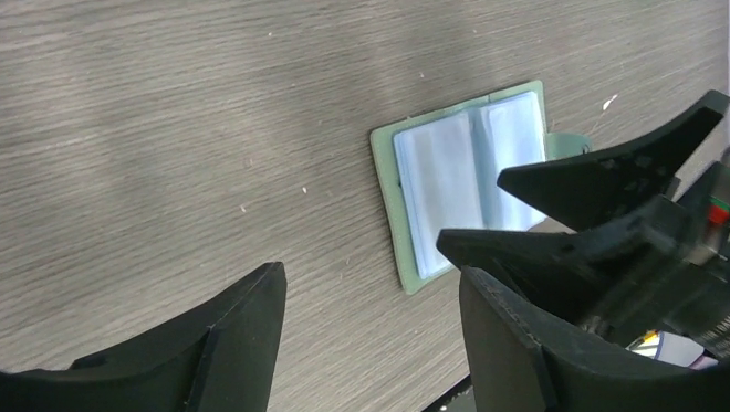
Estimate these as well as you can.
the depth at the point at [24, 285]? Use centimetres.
19
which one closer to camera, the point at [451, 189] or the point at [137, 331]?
point at [137, 331]
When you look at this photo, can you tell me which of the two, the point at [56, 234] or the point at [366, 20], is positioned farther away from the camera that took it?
point at [366, 20]
